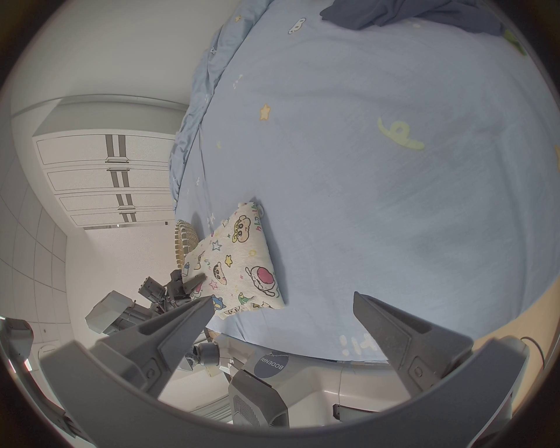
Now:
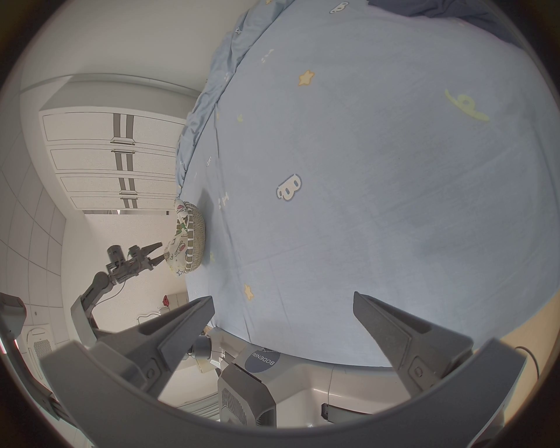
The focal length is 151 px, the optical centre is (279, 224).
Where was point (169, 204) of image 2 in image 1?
[167, 215]
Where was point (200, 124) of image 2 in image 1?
[188, 143]
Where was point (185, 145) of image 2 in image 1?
[176, 162]
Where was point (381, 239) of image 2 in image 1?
[317, 262]
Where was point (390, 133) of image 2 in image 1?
[324, 172]
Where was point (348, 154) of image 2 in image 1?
[293, 191]
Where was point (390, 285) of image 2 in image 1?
[326, 297]
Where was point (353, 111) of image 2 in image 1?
[297, 150]
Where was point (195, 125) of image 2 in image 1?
[183, 144]
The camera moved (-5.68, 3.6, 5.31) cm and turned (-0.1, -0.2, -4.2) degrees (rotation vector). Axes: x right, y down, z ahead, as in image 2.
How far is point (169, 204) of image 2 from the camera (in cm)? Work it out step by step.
Same point in image 1: (167, 215)
Lens distortion: too large to triangulate
Depth ≈ 193.4 cm
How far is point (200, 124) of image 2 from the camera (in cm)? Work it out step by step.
Same point in image 1: (188, 143)
Lens distortion: too large to triangulate
Depth ≈ 64.4 cm
